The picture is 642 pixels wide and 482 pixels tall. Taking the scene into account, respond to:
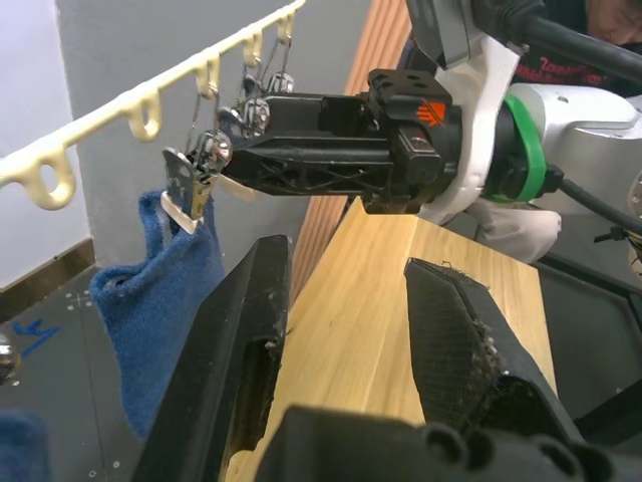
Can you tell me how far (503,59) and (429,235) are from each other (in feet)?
1.42

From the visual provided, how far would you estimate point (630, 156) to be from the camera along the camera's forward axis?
16.9 centimetres

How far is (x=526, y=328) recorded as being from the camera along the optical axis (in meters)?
0.46

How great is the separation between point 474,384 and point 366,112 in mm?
128

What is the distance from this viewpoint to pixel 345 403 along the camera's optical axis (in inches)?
13.98

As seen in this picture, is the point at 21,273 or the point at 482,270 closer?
the point at 482,270

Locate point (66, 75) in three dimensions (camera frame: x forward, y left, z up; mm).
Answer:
(808, 529, 347)

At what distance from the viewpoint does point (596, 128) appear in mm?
169

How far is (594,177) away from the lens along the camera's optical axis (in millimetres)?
174

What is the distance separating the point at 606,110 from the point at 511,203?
58 millimetres

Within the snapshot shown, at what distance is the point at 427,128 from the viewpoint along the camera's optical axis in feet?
0.49

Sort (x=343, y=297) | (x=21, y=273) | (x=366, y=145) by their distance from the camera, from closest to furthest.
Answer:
(x=366, y=145) → (x=343, y=297) → (x=21, y=273)

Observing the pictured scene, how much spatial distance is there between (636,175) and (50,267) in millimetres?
1078

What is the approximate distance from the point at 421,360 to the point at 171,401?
5.4 cm

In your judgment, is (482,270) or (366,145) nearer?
(366,145)

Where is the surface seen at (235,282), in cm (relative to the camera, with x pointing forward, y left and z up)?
(7.6, 1.6, -0.8)

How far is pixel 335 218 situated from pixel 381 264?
0.09 m

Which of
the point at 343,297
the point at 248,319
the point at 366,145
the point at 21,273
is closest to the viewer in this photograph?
the point at 248,319

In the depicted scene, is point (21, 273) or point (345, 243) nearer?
point (345, 243)

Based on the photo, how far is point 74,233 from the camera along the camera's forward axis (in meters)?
0.93

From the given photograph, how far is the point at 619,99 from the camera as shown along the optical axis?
178mm

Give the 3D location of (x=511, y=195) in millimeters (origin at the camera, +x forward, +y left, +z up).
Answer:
(166, -80, 20)

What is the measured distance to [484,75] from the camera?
0.469 ft
